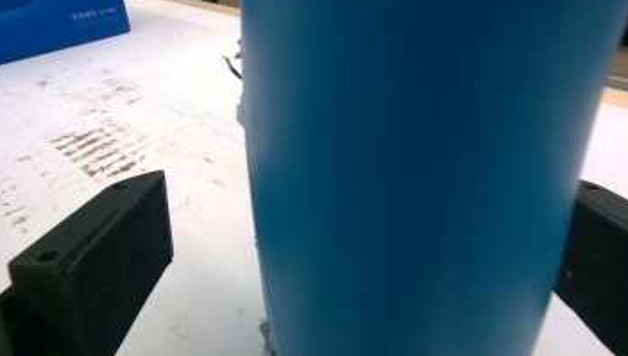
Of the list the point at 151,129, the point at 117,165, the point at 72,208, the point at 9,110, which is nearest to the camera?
the point at 72,208

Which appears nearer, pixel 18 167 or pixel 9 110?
pixel 18 167

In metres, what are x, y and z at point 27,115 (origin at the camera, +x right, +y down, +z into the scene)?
(-0.209, -0.046, 0.276)

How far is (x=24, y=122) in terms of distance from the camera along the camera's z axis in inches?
10.55

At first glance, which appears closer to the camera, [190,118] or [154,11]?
[190,118]

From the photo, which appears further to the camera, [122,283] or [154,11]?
[154,11]

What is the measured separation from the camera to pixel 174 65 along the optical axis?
1.166 feet

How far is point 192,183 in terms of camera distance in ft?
0.685

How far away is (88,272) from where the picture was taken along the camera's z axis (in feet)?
0.205

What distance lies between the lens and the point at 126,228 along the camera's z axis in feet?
0.244

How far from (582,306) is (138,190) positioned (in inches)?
3.68

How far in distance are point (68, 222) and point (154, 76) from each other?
298 millimetres

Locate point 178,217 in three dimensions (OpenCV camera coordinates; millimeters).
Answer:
(-66, 19, 187)

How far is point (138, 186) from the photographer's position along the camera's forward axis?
84 millimetres

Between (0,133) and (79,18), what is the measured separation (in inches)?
7.96

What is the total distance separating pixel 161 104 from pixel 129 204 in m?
0.233

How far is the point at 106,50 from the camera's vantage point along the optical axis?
0.394 metres

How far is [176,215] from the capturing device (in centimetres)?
18.9

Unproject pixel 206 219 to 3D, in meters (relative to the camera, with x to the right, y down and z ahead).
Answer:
(-0.051, 0.020, 0.186)

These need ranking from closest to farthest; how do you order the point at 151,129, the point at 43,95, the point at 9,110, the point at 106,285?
the point at 106,285, the point at 151,129, the point at 9,110, the point at 43,95

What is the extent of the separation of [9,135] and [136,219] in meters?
0.246

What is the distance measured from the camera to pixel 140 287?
8.0 centimetres

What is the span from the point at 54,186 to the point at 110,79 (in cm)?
15.7
